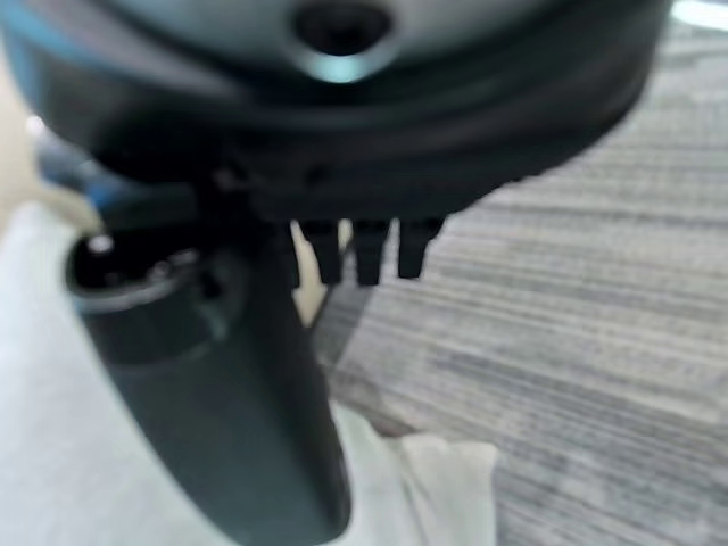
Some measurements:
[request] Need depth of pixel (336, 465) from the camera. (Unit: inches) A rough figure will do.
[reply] 4 inches from the camera.
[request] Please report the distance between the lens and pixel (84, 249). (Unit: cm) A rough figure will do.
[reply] Roughly 6 centimetres.
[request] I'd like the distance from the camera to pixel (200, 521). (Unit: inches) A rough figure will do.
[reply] Around 7 inches.
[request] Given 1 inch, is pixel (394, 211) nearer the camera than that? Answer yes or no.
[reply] No.
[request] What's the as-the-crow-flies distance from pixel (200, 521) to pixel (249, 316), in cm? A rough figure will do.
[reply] Somewhere around 18 centimetres.
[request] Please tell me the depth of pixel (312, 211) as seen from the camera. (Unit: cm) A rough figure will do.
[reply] It's roughly 6 centimetres from the lens.
